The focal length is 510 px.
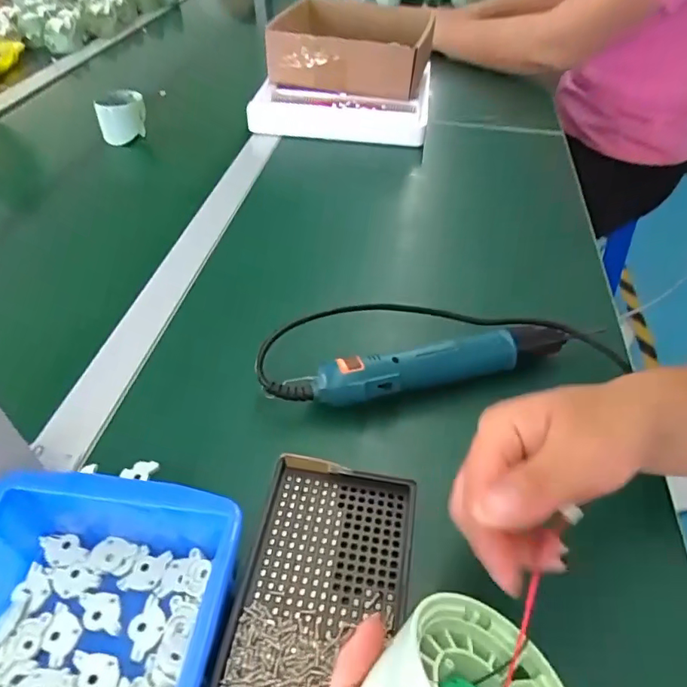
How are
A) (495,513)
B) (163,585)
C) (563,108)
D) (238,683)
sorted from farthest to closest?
(563,108)
(163,585)
(238,683)
(495,513)

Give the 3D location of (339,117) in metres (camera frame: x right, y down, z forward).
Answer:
(-0.006, -0.312, 0.705)

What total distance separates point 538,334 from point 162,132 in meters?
0.625

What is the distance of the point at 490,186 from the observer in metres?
0.750

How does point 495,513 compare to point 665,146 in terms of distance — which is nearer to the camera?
point 495,513

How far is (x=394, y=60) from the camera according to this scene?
677 millimetres

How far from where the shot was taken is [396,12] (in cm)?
87.9

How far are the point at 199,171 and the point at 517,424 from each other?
2.272 feet

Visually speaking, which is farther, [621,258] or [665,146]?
[621,258]

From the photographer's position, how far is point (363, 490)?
331 mm

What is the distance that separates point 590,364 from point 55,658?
16.09 inches

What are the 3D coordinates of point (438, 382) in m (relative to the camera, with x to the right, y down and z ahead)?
(0.073, 0.030, 0.394)

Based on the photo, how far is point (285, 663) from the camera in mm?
255

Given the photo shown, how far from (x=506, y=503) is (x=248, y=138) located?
2.210 feet

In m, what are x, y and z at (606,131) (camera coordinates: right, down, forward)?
(0.492, -0.396, 0.956)

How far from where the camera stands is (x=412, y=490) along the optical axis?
32.5cm

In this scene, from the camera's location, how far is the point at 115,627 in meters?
0.274

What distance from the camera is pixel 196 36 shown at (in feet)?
4.267

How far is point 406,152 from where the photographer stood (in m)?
0.710

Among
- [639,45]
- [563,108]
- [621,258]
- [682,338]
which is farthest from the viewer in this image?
[682,338]

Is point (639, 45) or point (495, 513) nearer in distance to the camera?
point (495, 513)

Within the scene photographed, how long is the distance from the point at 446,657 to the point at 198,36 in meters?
1.493

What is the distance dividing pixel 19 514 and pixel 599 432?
30.6cm
